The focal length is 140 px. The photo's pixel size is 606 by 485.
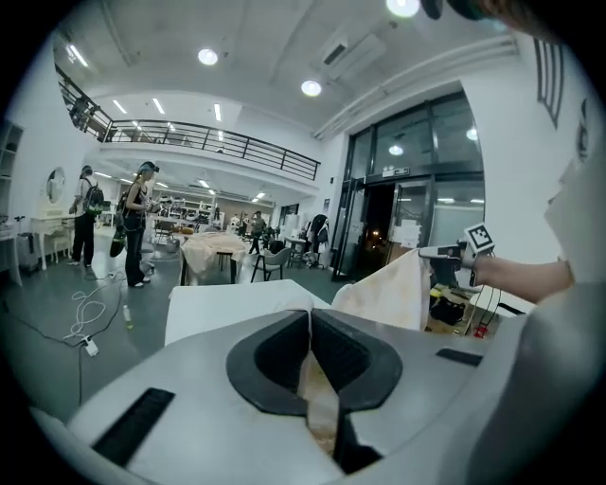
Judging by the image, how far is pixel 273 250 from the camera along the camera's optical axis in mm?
3889

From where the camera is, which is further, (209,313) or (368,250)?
(368,250)

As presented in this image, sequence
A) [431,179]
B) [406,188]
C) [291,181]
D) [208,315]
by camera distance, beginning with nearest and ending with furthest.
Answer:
[208,315], [431,179], [406,188], [291,181]

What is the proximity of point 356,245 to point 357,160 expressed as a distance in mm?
2647

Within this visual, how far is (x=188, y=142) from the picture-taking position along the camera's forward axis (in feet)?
9.98

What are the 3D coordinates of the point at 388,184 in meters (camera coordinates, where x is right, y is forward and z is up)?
(1.840, 2.809, 1.252)

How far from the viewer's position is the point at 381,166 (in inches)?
124.50

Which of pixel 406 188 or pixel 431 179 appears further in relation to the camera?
pixel 406 188

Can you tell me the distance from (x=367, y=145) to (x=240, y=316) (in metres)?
4.81

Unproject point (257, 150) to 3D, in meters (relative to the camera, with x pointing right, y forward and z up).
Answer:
(-1.570, 4.002, 2.894)

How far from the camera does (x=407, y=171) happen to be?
2.36 m

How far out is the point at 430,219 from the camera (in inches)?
79.49

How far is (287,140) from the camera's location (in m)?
4.33

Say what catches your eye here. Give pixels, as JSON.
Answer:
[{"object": "cloth", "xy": [393, 294]}, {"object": "fabric", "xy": [317, 402]}]

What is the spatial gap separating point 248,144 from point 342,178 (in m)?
3.12

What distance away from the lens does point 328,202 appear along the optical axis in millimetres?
4328

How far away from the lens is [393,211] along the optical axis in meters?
2.67

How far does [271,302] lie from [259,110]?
5.64 m
